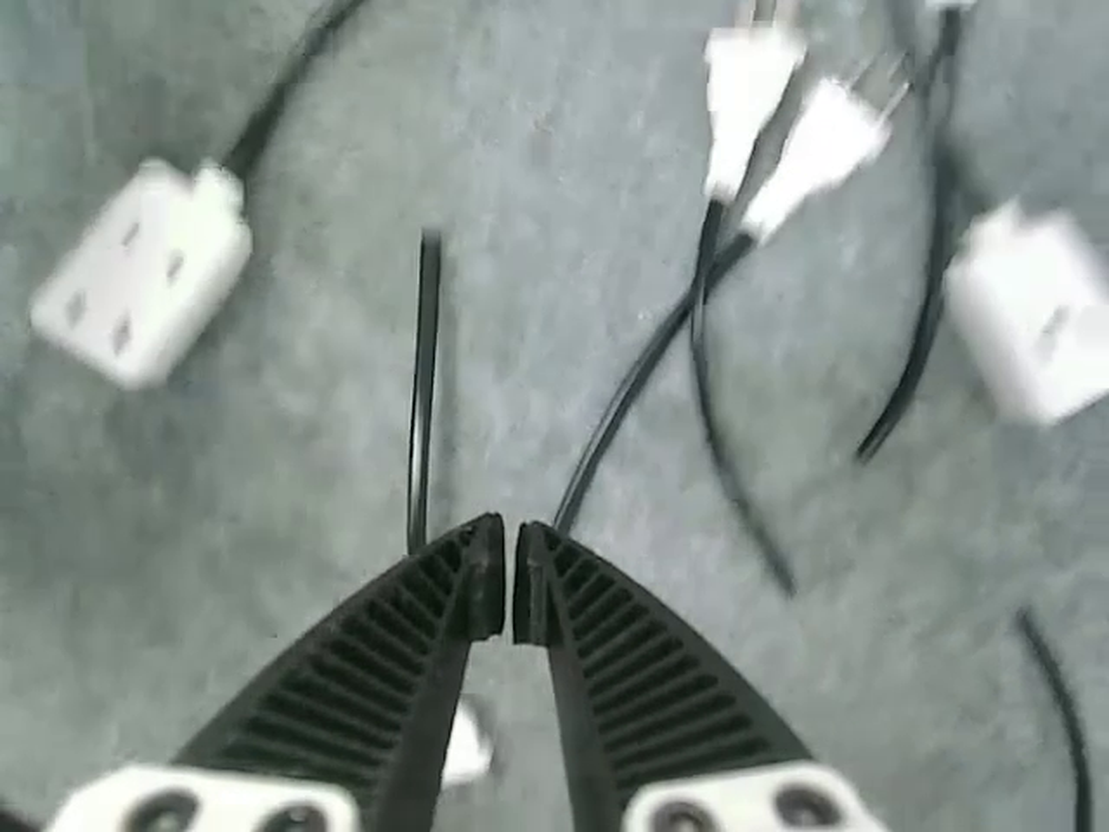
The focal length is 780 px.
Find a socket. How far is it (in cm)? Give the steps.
Position in the image: (142, 271)
Edge pixels: (82, 360), (226, 171)
Span in the image = √((226 - 82)² + (360 - 171)²) = 238 px
True span ≈ 6.2 cm
Depth = focal length · true span / span in the image = 780 · 6.2 / 238 = 20.3 cm
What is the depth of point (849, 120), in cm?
20.8
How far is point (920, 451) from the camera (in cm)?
23.9
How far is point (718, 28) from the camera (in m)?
0.209
